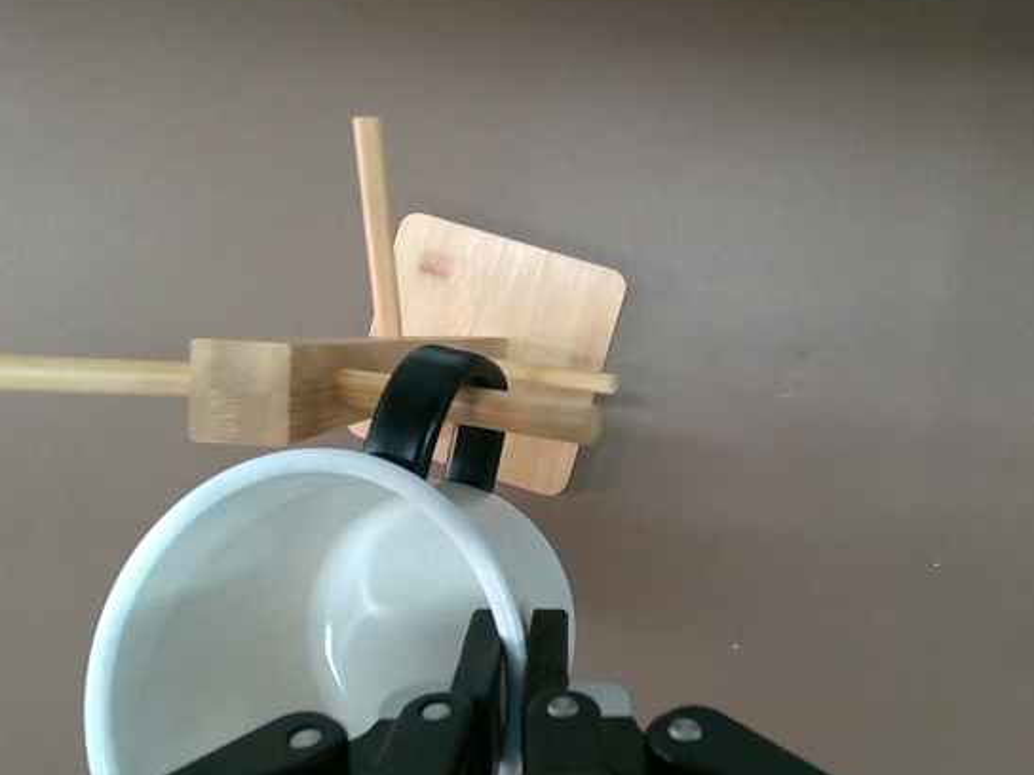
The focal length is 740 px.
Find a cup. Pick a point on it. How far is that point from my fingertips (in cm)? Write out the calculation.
Where the fingertips would meet: at (520, 653), depth ~ 16.4 cm
Cup: at (318, 580), depth ~ 20.5 cm
Ahead = object depth - fingertip depth = 20.5 - 16.4 = 4.1 cm
Right of the fingertips ~ -5.9 cm
Down from the fingertips ~ -0.5 cm
Total distance = sqrt(ahead**2 + right**2 + down**2) = sqrt(4.1**2 + (-5.9)**2 + (-0.5)**2) = 7.2 cm
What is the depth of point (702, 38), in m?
0.484
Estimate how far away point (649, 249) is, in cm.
49.3
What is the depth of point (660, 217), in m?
0.492
